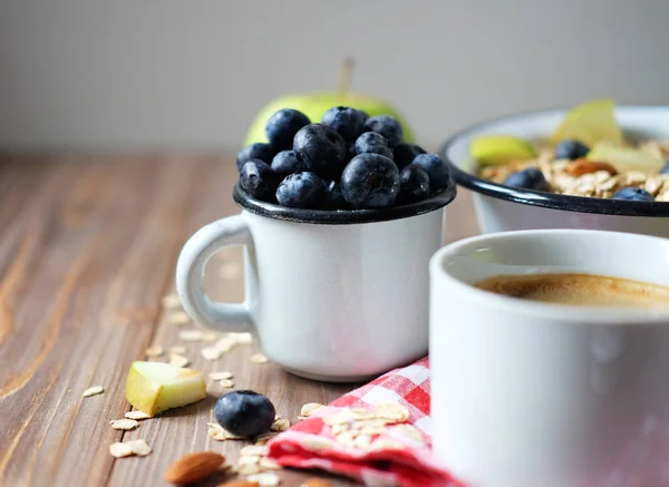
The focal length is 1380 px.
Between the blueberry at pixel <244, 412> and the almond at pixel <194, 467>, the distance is 0.026 meters.
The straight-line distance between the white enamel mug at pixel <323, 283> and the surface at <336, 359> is 0.024 meters.
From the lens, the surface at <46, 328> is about 0.463 meters away.
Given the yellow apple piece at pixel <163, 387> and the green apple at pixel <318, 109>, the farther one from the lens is the green apple.
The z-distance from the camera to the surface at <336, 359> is 0.404 meters.
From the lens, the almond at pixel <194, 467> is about 0.354 meters away.
